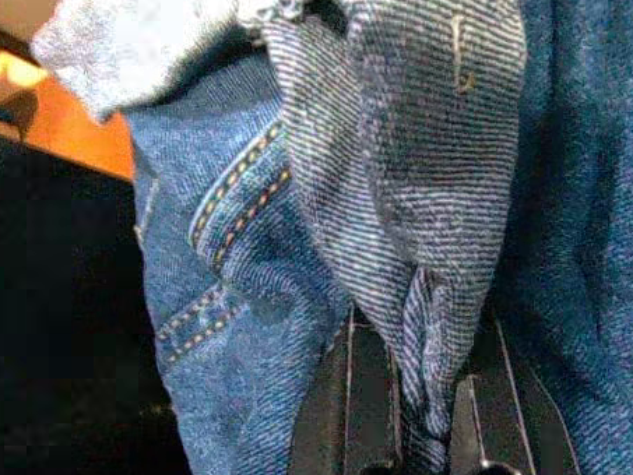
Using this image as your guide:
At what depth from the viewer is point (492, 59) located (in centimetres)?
6.6

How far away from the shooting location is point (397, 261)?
7.9 centimetres

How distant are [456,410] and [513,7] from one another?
2.05 inches

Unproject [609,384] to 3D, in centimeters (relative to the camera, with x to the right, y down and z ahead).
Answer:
(4.6, 2.3, 8.8)

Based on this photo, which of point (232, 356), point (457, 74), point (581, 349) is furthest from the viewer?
point (232, 356)

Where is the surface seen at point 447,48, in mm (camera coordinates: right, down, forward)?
(15, -22, 64)

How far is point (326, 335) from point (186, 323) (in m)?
0.047

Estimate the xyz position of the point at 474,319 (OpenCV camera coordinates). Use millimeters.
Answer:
(22, 11, 77)

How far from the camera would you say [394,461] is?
0.069 meters

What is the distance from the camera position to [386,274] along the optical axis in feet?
0.263

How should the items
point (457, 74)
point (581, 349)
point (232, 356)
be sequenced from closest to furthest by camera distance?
1. point (457, 74)
2. point (581, 349)
3. point (232, 356)

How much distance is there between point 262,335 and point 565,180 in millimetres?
62

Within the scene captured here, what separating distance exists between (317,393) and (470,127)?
0.040 metres

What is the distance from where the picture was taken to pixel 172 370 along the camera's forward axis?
0.137m

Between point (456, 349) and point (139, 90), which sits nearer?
point (456, 349)

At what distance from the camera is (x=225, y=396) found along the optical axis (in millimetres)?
121

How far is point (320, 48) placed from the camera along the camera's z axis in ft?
0.266

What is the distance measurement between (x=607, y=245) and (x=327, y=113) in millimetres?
52

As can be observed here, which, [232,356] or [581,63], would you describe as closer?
[581,63]

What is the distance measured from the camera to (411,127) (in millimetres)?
67

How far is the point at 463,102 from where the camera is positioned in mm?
67

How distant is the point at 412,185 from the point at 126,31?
4.16 inches

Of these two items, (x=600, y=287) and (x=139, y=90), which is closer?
(x=600, y=287)
